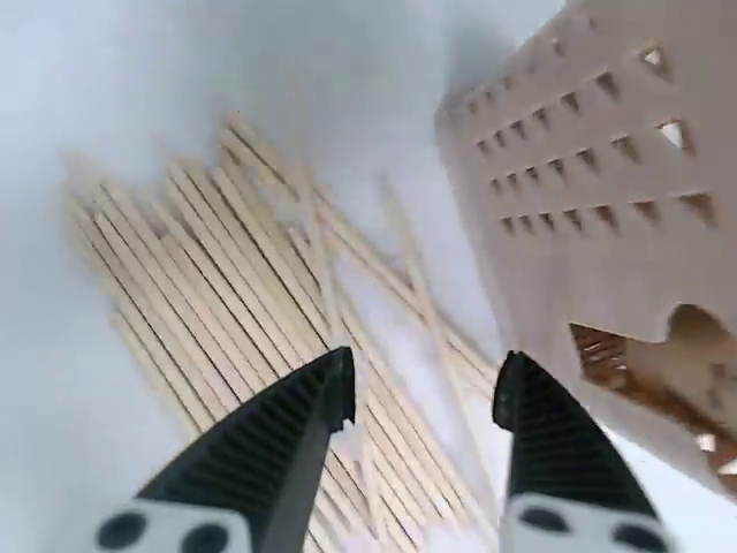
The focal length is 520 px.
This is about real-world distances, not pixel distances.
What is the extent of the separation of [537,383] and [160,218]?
160 millimetres

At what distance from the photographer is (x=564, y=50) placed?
0.128 metres

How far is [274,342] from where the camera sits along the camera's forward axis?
0.216m

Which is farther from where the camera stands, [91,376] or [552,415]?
[91,376]

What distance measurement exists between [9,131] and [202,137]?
68 millimetres

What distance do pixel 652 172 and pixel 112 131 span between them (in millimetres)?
187

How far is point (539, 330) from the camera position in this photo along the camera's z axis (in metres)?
0.197

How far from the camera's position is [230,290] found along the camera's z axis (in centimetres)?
21.3

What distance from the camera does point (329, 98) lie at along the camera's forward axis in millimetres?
216

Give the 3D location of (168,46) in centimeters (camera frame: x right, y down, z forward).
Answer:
(-8.2, -8.9, 20.2)

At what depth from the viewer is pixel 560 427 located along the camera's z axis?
0.100 metres

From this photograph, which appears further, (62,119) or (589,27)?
(62,119)

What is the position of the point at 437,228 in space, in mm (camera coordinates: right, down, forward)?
(24, -21, 227)

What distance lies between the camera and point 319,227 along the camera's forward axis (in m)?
0.218

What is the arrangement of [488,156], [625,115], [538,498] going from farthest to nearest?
[488,156], [625,115], [538,498]

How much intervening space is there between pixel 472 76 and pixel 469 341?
0.116m

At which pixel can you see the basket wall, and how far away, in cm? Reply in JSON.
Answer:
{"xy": [587, 219], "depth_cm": 14.2}

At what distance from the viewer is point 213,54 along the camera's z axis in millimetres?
206
